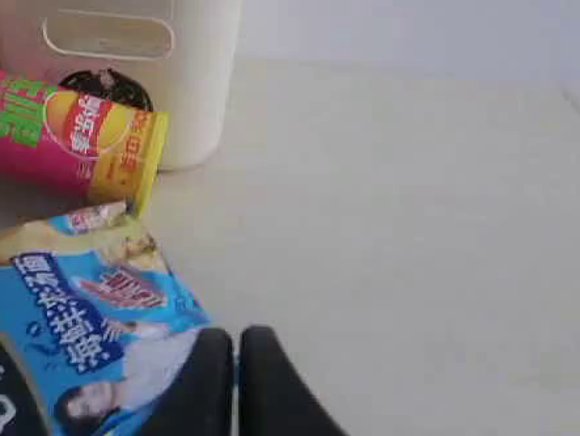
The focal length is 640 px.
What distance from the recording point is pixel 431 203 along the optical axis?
1.631 feet

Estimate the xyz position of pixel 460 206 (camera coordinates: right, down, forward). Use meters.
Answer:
(0.128, -0.009, 0.500)

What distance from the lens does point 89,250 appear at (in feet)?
1.115

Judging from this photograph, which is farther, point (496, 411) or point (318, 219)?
point (318, 219)

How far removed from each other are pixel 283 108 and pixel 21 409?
39.4cm

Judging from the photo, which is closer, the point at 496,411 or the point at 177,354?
the point at 177,354

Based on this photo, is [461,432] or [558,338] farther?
[558,338]

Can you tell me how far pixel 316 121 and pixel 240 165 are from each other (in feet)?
0.359

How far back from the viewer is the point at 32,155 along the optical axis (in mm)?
368

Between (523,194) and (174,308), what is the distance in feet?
1.070

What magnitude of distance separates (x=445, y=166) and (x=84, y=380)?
14.45 inches

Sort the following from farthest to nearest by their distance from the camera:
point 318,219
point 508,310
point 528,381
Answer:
point 318,219 > point 508,310 > point 528,381

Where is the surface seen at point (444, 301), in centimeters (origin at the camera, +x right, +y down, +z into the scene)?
(9.5, 5.2, 41.0)

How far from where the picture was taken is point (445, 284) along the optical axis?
0.424 meters

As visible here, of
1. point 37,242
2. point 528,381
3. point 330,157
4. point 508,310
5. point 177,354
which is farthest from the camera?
point 330,157

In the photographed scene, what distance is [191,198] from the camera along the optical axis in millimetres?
459

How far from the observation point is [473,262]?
0.446 metres

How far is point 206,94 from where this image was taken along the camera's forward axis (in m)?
0.452

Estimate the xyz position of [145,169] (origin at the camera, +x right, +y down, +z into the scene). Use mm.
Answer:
(-88, -30, 387)

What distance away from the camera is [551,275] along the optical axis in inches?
17.63

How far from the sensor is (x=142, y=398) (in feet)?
0.905

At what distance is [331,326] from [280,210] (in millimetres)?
114

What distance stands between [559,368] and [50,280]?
281 mm
